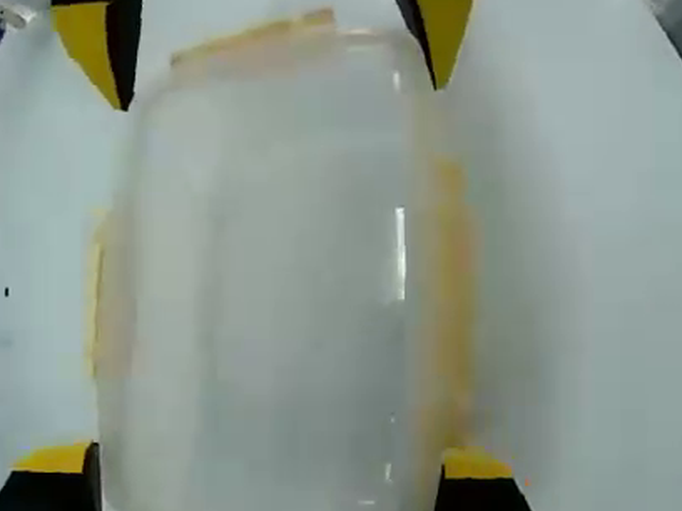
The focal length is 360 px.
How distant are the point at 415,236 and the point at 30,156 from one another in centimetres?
38.7

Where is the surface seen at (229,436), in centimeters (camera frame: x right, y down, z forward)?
(-5.2, 9.0, 15.2)

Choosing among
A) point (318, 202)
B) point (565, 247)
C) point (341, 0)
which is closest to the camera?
point (565, 247)

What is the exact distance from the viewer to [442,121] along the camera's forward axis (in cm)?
15.4

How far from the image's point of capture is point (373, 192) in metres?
0.156

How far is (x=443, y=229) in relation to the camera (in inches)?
5.71

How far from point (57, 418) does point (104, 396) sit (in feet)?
0.243

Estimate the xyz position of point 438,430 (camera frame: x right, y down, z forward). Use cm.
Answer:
(4.3, 6.9, 12.9)

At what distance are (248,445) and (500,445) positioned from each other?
0.386ft

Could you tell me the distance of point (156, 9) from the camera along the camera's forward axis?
9.57 inches

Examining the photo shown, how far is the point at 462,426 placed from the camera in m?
0.127

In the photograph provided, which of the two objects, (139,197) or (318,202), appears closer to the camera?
(318,202)

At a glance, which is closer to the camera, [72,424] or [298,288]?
[298,288]

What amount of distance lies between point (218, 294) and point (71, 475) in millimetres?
115

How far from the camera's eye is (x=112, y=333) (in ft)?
0.589

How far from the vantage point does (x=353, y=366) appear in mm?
143

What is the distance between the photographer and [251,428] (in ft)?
0.493
